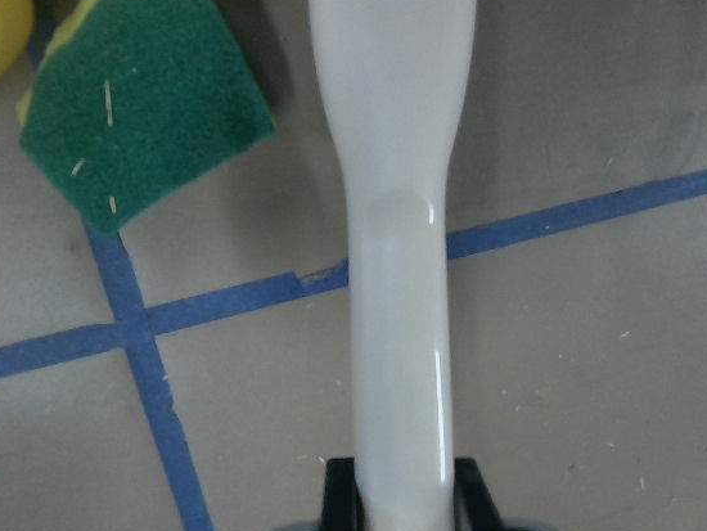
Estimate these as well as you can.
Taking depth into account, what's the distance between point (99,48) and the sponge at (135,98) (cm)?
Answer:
1.5 centimeters
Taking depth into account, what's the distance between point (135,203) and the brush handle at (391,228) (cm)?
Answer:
8.3 centimeters
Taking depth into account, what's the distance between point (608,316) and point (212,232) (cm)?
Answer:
15.7 centimeters
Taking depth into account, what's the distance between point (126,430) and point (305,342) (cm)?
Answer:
6.7 centimeters
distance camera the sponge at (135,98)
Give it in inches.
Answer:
6.5 inches
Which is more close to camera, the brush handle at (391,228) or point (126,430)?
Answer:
The brush handle at (391,228)
